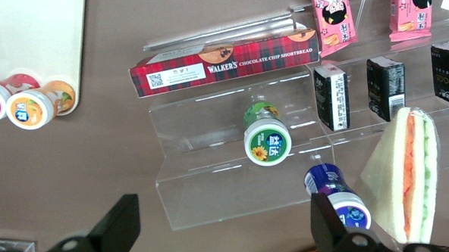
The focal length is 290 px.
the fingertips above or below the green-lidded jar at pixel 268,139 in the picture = Below
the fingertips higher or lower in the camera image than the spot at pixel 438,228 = Higher
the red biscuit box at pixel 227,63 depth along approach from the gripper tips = 223 millimetres
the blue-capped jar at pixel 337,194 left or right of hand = Right
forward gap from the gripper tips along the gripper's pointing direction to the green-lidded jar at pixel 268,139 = 180 millimetres
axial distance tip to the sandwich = 152 millimetres
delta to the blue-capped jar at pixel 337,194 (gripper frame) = Right: 105 millimetres, down: 70 millimetres, forward: 145 millimetres
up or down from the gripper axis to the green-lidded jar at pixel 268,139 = Down
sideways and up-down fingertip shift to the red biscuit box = Left: 15 millimetres, up: 65 millimetres
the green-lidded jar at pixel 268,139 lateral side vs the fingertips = Right
